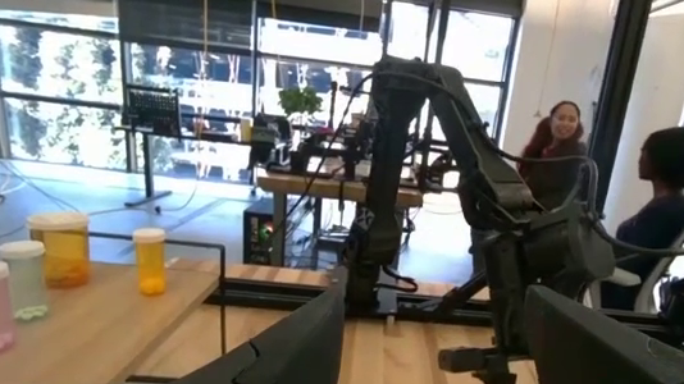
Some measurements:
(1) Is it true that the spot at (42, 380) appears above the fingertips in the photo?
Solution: No.
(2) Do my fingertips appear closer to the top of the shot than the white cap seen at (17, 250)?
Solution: No.
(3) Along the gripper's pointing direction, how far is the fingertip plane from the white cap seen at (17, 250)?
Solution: About 19.6 centimeters along the axis.
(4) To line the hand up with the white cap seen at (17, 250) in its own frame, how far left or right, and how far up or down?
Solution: You'd move 30.4 centimeters to the left and 6.4 centimeters down.
